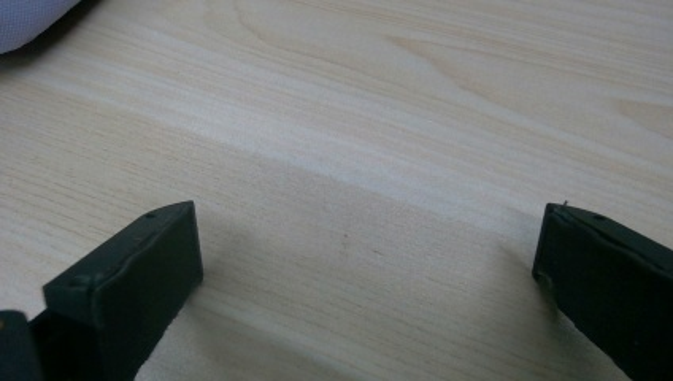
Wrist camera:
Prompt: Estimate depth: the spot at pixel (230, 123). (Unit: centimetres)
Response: 12.7

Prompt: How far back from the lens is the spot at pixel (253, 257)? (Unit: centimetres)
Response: 10.5

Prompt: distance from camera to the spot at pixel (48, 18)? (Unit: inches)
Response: 5.4

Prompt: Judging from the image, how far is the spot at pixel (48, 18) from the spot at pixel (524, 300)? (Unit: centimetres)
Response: 20.0

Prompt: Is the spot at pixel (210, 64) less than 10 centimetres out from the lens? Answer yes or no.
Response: no

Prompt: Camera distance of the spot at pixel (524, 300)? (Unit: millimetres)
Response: 98

